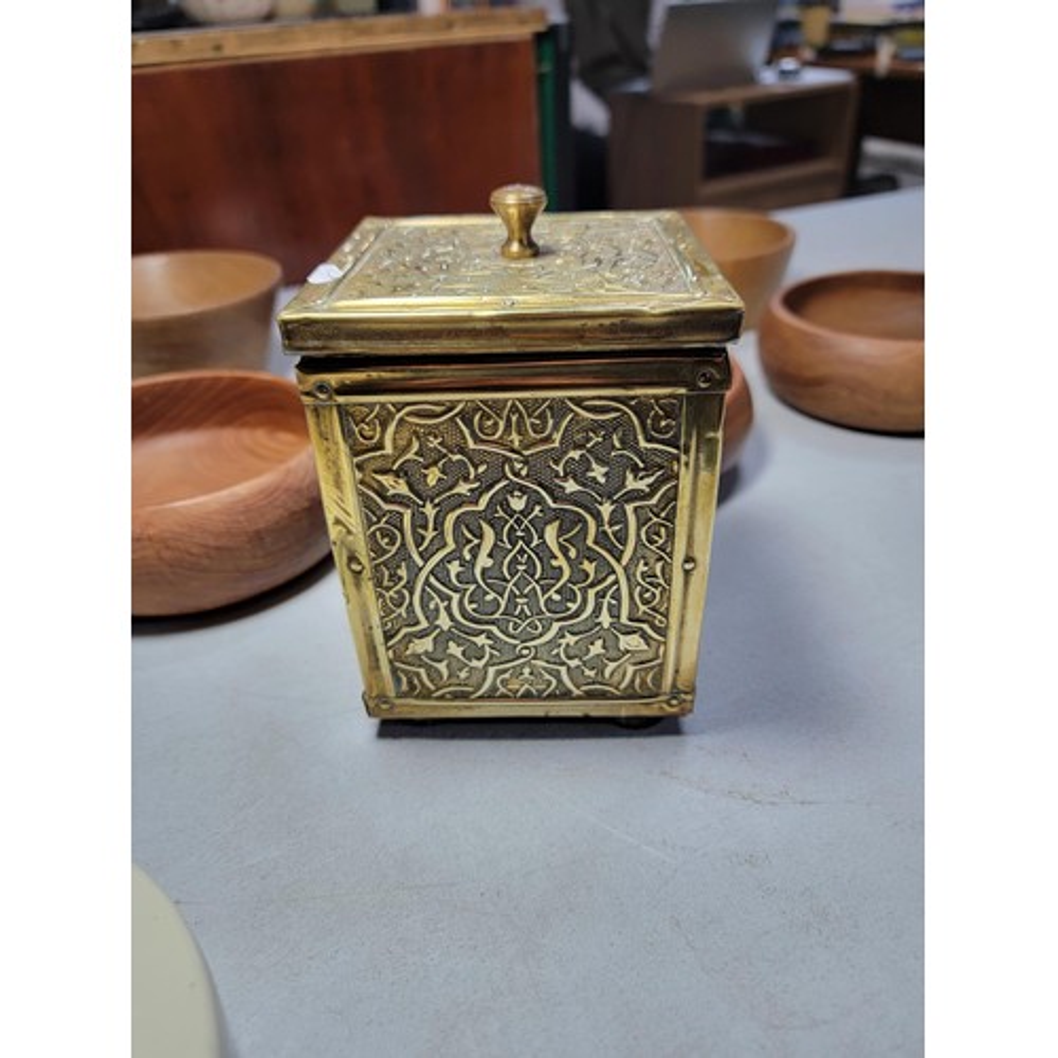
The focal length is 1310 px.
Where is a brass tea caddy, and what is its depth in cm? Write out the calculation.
Location: (521, 455)
Endpoints: (500, 189), (538, 714)
Size in pixels = sqrt((538 - 500)^2 + (714 - 189)^2) = 526 px
Physical size: about 14.5 cm
Distance = focal length * physical size / size in pixels = 1310 * 14.5 / 526 = 36.1 cm
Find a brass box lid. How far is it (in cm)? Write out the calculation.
Location: (513, 286)
Endpoints: (293, 299), (720, 278)
Size in pixels = sqrt((720 - 293)^2 + (299 - 278)^2) = 428 px
Physical size: about 11.3 cm
Distance = focal length * physical size / size in pixels = 1310 * 11.3 / 428 = 34.6 cm
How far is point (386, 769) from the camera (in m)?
0.402
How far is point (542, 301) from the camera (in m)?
0.334
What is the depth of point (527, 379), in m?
0.343
